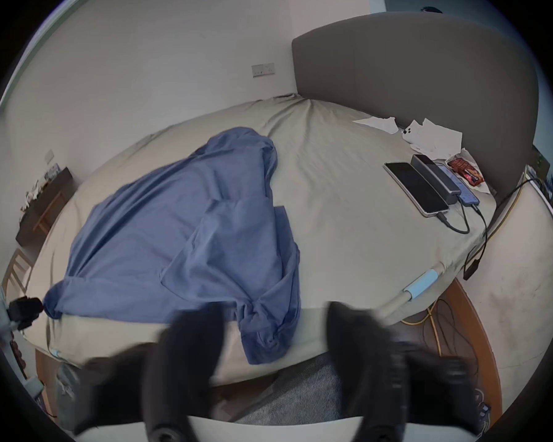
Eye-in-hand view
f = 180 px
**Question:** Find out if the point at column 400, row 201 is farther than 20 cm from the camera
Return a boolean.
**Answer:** True

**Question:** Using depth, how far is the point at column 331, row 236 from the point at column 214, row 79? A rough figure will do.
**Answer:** As the crow flies, the point at column 331, row 236 to the point at column 214, row 79 is 142 cm.

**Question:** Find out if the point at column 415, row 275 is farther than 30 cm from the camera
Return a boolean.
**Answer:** False

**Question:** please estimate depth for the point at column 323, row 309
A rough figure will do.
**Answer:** The point at column 323, row 309 has a depth from the camera of 16 cm.

